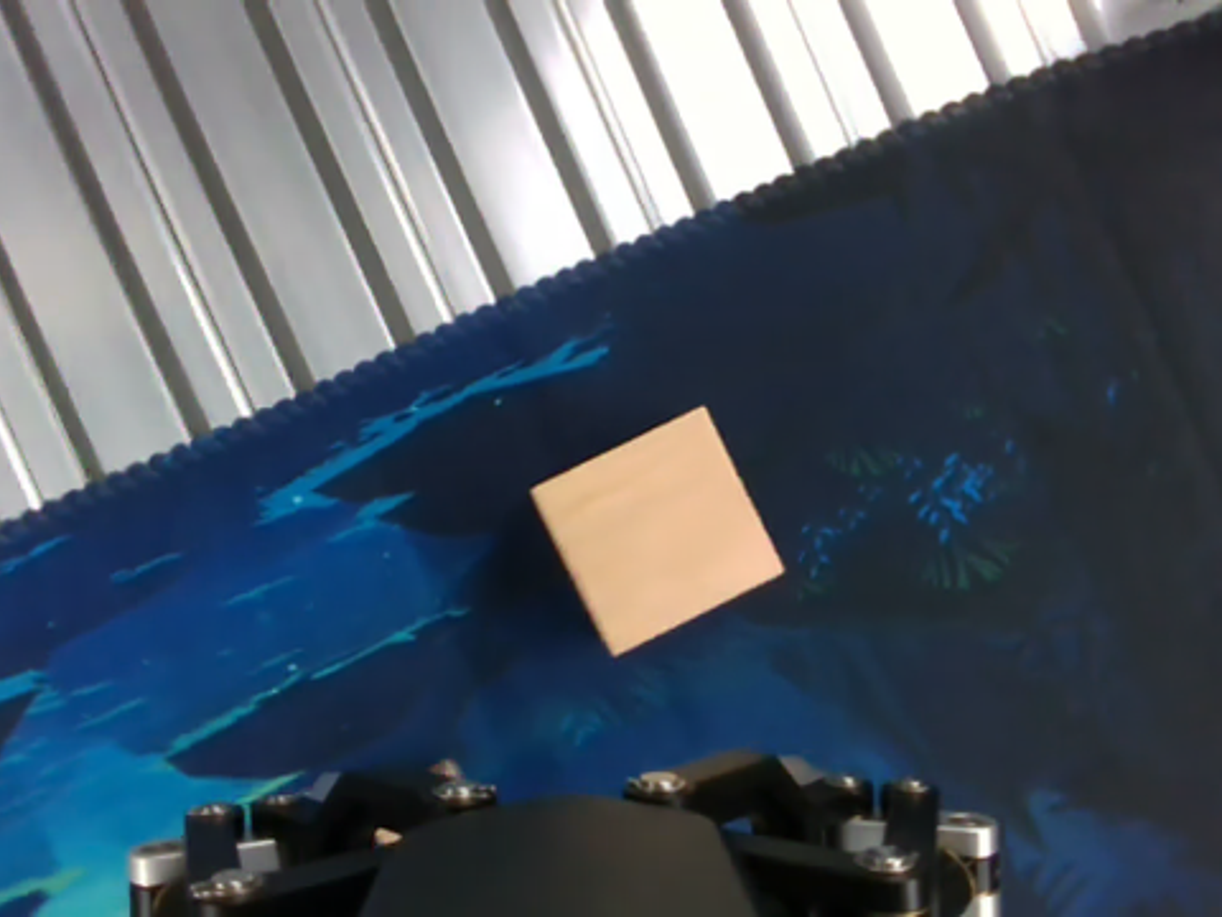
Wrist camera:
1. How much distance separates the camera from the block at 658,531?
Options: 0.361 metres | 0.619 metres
0.361 metres
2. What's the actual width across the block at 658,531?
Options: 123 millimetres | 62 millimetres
62 millimetres
